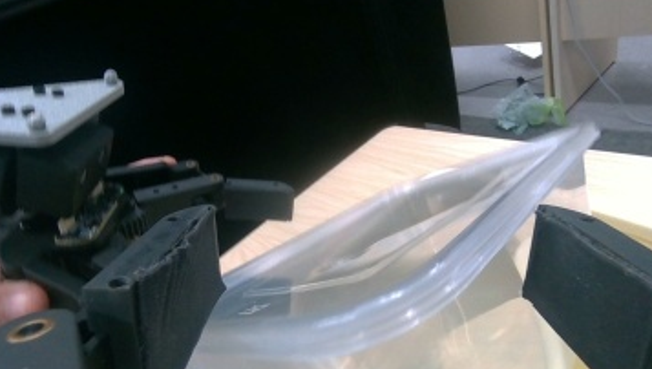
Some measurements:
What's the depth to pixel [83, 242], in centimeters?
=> About 17.8 centimeters.
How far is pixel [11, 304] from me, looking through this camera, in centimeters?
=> Around 16.4 centimeters.
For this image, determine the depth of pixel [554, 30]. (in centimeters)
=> Around 151.8 centimeters.
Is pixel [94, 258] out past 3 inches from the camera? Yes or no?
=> yes
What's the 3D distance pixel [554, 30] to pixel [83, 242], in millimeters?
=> Looks like 1779 millimeters.
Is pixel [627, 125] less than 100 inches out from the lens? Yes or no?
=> yes
